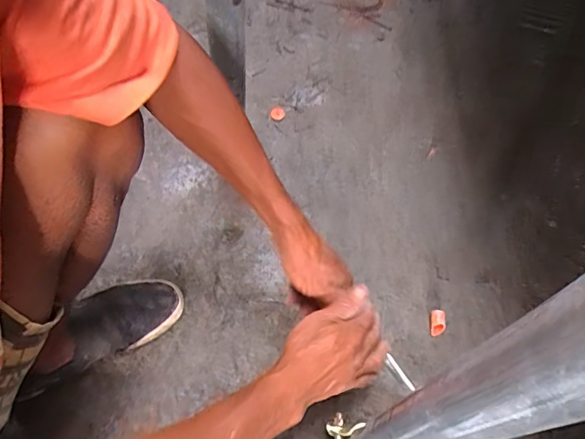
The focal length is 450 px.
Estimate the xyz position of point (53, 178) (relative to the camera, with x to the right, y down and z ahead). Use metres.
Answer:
(-0.185, -0.032, 0.348)

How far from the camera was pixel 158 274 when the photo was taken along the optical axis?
0.711 meters

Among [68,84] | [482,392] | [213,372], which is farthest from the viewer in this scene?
[213,372]

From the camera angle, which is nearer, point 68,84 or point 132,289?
point 68,84

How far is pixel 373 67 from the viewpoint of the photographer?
96.9 cm

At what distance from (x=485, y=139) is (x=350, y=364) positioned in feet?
1.988

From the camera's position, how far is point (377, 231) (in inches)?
29.98

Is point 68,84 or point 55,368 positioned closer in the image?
point 68,84

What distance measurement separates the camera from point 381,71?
3.160 feet

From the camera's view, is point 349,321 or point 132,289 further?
point 132,289

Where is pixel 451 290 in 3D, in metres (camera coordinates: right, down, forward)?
(0.254, 0.113, 0.717)

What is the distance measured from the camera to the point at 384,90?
0.930 meters

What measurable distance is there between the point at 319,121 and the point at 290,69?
160 mm

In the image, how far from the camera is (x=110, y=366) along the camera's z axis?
2.073 ft

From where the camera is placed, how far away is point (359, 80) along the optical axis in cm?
94.2

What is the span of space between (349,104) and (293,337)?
578mm

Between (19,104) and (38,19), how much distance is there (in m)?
0.070

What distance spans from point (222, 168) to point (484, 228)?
527 millimetres

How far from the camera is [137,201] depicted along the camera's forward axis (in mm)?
769

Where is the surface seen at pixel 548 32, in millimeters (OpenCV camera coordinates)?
(632, -462, 1108)

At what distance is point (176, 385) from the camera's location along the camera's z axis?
24.56 inches

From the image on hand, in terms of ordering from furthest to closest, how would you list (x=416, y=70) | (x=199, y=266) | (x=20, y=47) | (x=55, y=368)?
(x=416, y=70) → (x=199, y=266) → (x=55, y=368) → (x=20, y=47)

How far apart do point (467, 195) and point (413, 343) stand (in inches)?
11.84
